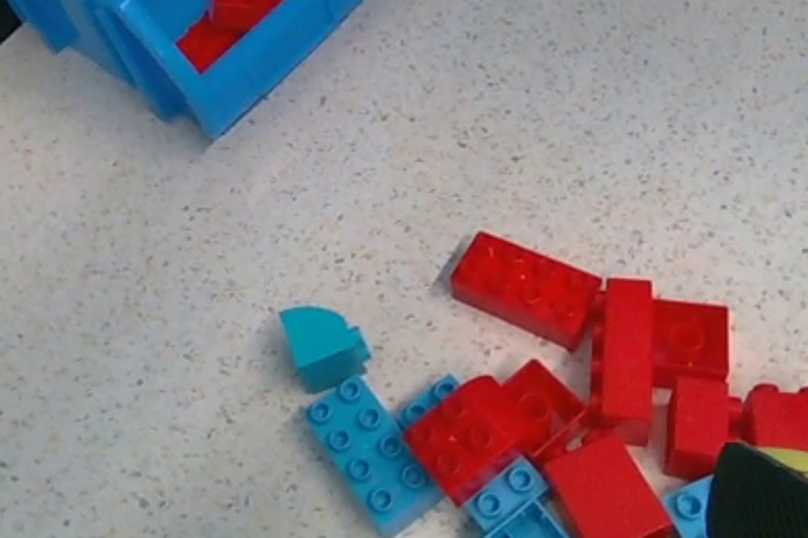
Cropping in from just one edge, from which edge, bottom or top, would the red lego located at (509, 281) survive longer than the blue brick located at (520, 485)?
bottom

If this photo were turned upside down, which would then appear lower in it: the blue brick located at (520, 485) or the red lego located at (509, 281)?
the red lego

